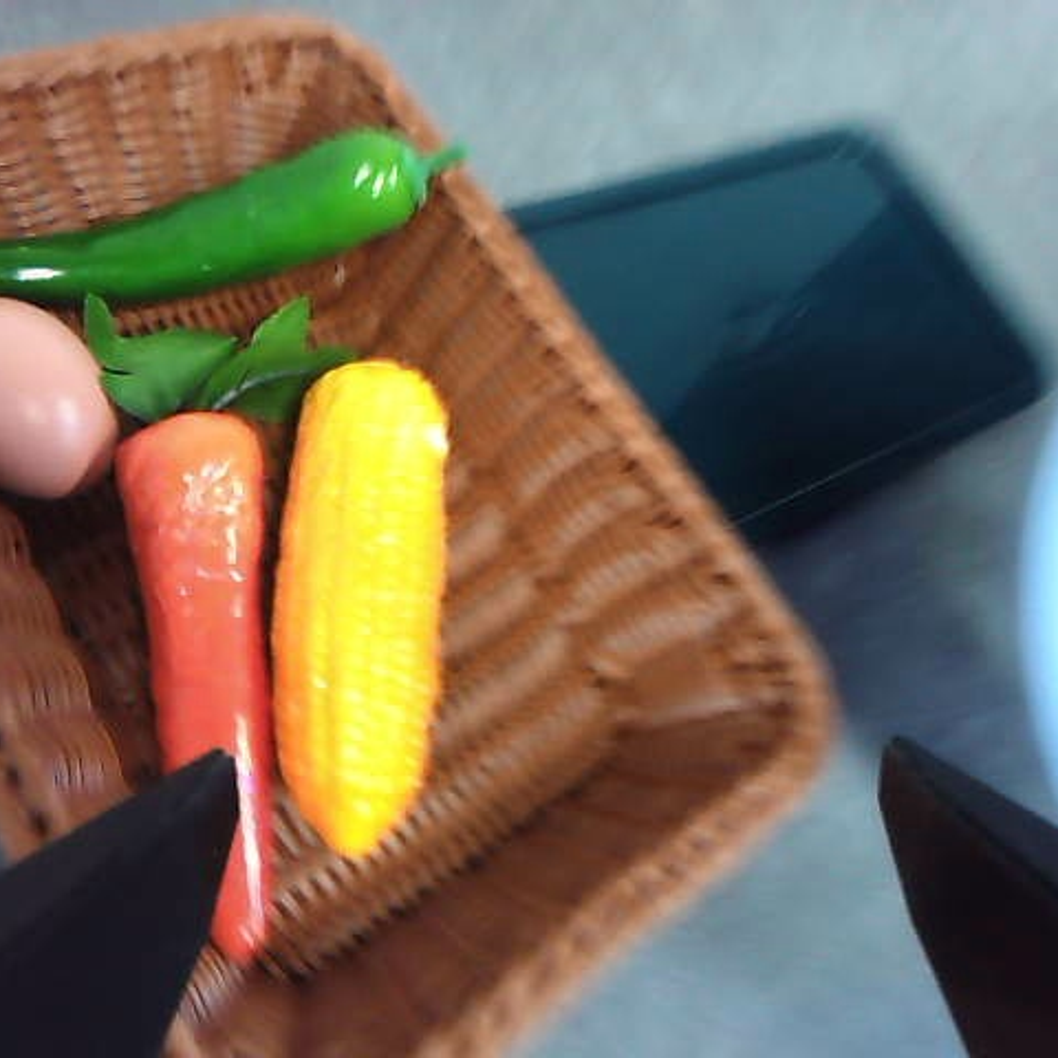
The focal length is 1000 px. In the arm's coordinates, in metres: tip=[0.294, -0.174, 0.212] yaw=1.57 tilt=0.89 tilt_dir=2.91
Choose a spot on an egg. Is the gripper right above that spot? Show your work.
Egg: pixel (16, 393)
Going straight down, the gripper lands at: (402, 938)
Gap right in the image ≈ -0.114 m
Gap up in the image ≈ 0.126 m
Image right, in the arm's axes = (cos(yaw), sin(yaw)) = (cos(1.57), sin(1.57)) = (0.001, 1.000)
Image up, in the arm's axes = (-sin(yaw), cos(yaw)) = (-1.000, 0.001)
Move = gap right * image right + gap up * image up = -0.114 * (0.001, 1.000) + 0.126 * (-1.000, 0.001) = (-0.126, -0.114) m
New position = tip + move = (0.294, -0.174) + (-0.126, -0.114) = (0.168, -0.288) m
Distance to move = sqrt((-0.126)^2 + (-0.114)^2) = 0.170 m
Lined up (within 0.02 m)? 0.170 >= 0.02, so no
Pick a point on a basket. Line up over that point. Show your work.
Basket: pixel (571, 594)
Going straight down, the gripper lands at: (402, 938)
Gap right in the image ≈ 0.047 m
Gap up in the image ≈ 0.104 m
Image right, in the arm's axes = (cos(yaw), sin(yaw)) = (cos(1.57), sin(1.57)) = (0.001, 1.000)
Image up, in the arm's axes = (-sin(yaw), cos(yaw)) = (-1.000, 0.001)
Move = gap right * image right + gap up * image up = 0.047 * (0.001, 1.000) + 0.104 * (-1.000, 0.001) = (-0.104, 0.047) m
New position = tip + move = (0.294, -0.174) + (-0.104, 0.047) = (0.190, -0.127) m
Distance to move = sqrt((-0.104)^2 + 0.047^2) = 0.114 m
Lined up before moving (within 0.02 m)? 0.114 >= 0.02, so no
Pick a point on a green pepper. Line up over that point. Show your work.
Green pepper: pixel (203, 228)
Going straight down, the gripper lands at: (402, 938)
Gap right in the image ≈ -0.079 m
Gap up in the image ≈ 0.198 m
Image right, in the arm's axes = (cos(yaw), sin(yaw)) = (cos(1.57), sin(1.57)) = (0.001, 1.000)
Image up, in the arm's axes = (-sin(yaw), cos(yaw)) = (-1.000, 0.001)
Move = gap right * image right + gap up * image up = -0.079 * (0.001, 1.000) + 0.198 * (-1.000, 0.001) = (-0.198, -0.079) m
New position = tip + move = (0.294, -0.174) + (-0.198, -0.079) = (0.096, -0.253) m
Distance to move = sqrt((-0.198)^2 + (-0.079)^2) = 0.213 m
Lined up before moving (within 0.02 m)? 0.213 >= 0.02, so no
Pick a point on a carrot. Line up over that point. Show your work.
Carrot: pixel (199, 627)
Going straight down, the gripper lands at: (402, 938)
Gap right in the image ≈ -0.061 m
Gap up in the image ≈ 0.071 m
Image right, in the arm's axes = (cos(yaw), sin(yaw)) = (cos(1.57), sin(1.57)) = (0.001, 1.000)
Image up, in the arm's axes = (-sin(yaw), cos(yaw)) = (-1.000, 0.001)
Move = gap right * image right + gap up * image up = -0.061 * (0.001, 1.000) + 0.071 * (-1.000, 0.001) = (-0.071, -0.061) m
New position = tip + move = (0.294, -0.174) + (-0.071, -0.061) = (0.223, -0.235) m
Distance to move = sqrt((-0.071)^2 + (-0.061)^2) = 0.094 m
Lined up before moving (within 0.02 m)? 0.094 >= 0.02, so no
